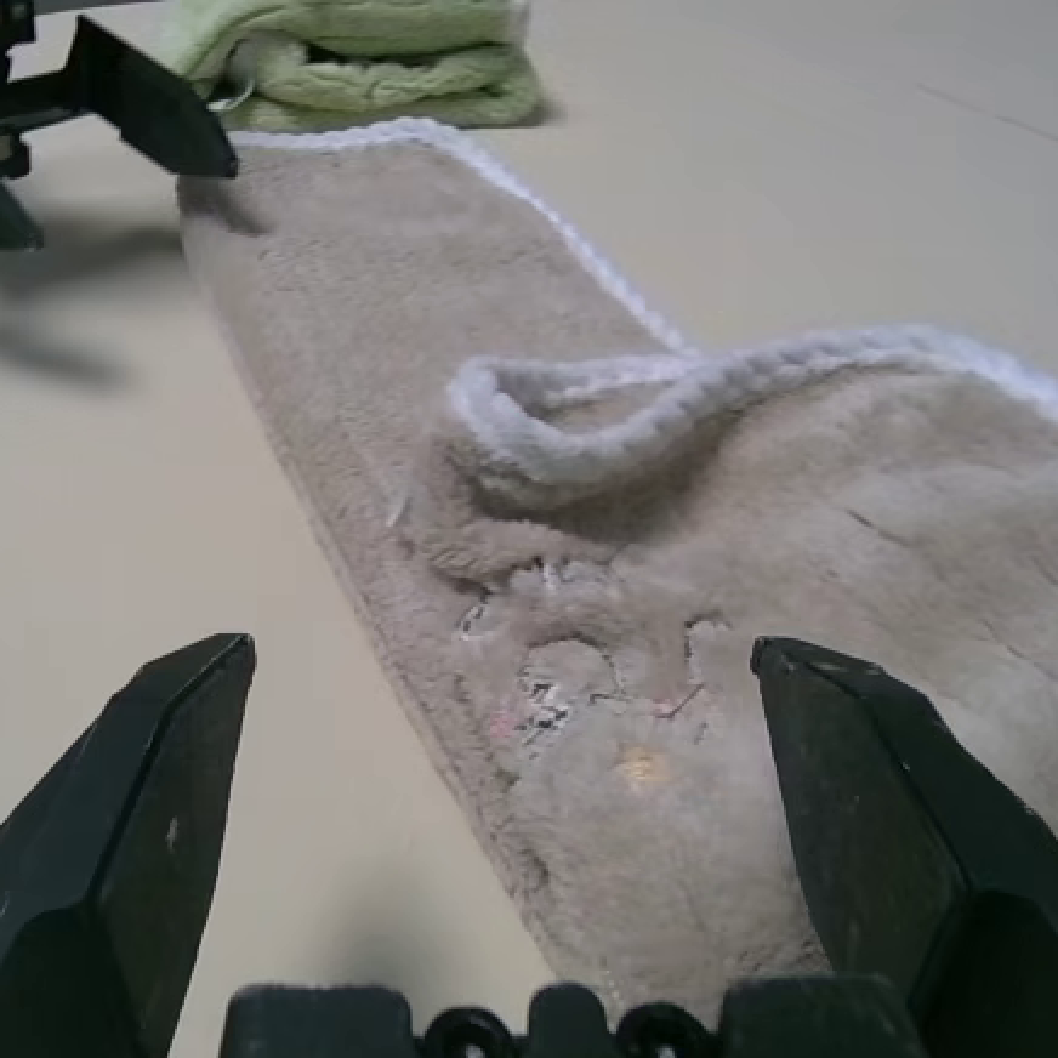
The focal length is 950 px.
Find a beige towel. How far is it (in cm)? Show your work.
Pixel: (571, 508)
Opposite edges: (388, 666), (1007, 357)
Size in the image = √((1007 − 388)² + (666 − 357)²) = 692 px
Actual size ≈ 13.1 cm
Depth = focal length × actual size / size in the image = 950 × 13.1 / 692 = 18.0 cm
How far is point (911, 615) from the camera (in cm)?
15.0
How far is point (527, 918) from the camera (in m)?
0.145
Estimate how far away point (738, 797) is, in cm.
12.9
